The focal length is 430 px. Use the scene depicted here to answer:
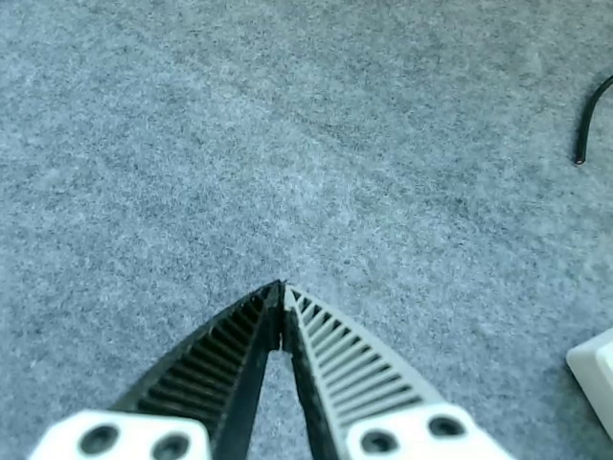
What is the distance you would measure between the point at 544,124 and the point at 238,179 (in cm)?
15.0

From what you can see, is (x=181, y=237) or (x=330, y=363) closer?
(x=330, y=363)

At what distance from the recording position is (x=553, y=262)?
0.605 feet

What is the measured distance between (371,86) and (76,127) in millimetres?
139

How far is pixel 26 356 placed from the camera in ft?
0.524

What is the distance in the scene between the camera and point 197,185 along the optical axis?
188mm

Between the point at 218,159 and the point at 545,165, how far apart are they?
150mm

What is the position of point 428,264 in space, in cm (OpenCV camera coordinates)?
(5.1, 1.4, 18.1)

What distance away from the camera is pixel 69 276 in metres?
0.171

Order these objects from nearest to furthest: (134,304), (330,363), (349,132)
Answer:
(330,363) < (134,304) < (349,132)

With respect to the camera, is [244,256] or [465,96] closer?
[244,256]

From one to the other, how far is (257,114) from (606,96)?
0.582 ft

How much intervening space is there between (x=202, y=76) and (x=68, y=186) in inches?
3.14

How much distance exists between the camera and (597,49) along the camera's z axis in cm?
23.2

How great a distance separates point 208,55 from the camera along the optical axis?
0.704 ft

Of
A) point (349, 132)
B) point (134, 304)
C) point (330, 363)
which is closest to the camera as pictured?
point (330, 363)

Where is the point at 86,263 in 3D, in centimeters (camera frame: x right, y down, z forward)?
(-8.8, 1.3, 17.4)

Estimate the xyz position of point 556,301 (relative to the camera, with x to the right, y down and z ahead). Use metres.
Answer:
(0.103, 0.029, 0.178)

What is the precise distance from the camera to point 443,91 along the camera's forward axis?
214 millimetres

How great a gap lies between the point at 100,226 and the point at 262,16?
0.135 meters

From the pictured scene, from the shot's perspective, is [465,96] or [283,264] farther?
[465,96]

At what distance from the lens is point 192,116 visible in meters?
0.201

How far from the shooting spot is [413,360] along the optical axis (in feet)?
0.547
